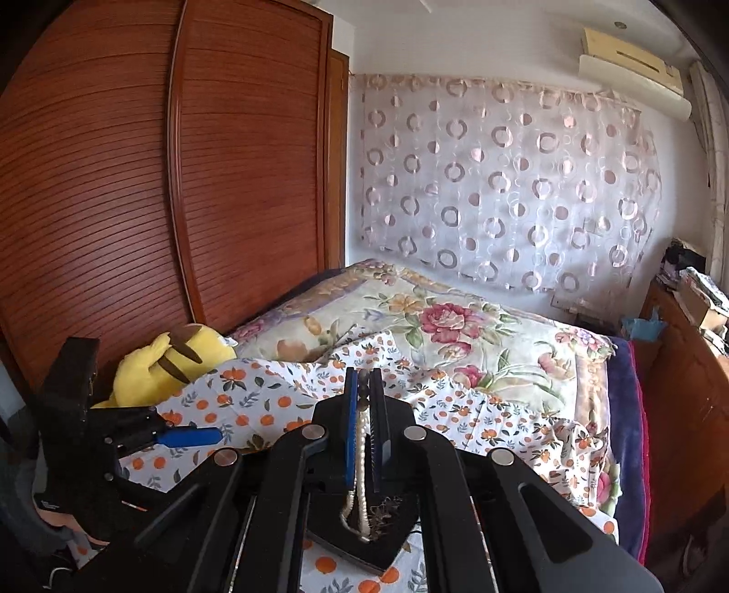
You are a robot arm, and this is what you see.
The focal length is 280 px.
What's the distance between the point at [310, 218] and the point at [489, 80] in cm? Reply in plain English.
The point at [310, 218] and the point at [489, 80] sit about 154 cm from each other.

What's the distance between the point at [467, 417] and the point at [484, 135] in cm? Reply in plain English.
The point at [467, 417] and the point at [484, 135] sit about 173 cm from each other.

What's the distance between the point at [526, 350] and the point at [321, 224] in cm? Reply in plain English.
The point at [526, 350] and the point at [321, 224] sit about 107 cm from each other.

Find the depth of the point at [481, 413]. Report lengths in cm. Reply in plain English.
Measured from the camera, the point at [481, 413] is 68 cm away.

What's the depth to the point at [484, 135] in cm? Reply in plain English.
From where the picture was taken, the point at [484, 135] is about 148 cm away.

